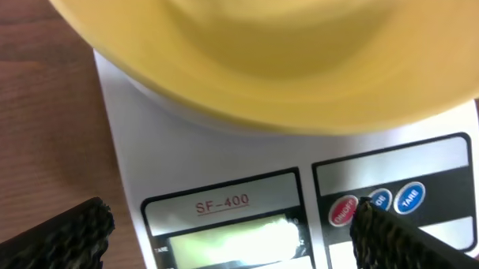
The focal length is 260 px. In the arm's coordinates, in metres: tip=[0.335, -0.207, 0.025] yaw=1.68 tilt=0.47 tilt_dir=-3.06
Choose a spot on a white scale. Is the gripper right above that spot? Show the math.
White scale: at (137, 166)
Where the gripper would land: (231, 207)
Gap right in the image ≈ -0.038 m
Gap up in the image ≈ 0.017 m
Image right, in the arm's axes = (cos(yaw), sin(yaw)) = (cos(1.68), sin(1.68)) = (-0.109, 0.994)
Image up, in the arm's axes = (-sin(yaw), cos(yaw)) = (-0.994, -0.109)
Move = gap right × image right + gap up × image up = -0.038 × (-0.109, 0.994) + 0.017 × (-0.994, -0.109) = (-0.013, -0.040) m
New position = tip + move = (0.335, -0.207) + (-0.013, -0.040) = (0.322, -0.247) m
Distance to move = √((-0.013)² + (-0.040)²) = 0.042 m
Lined up (within 0.02 m)? 0.042 ≥ 0.02, so no
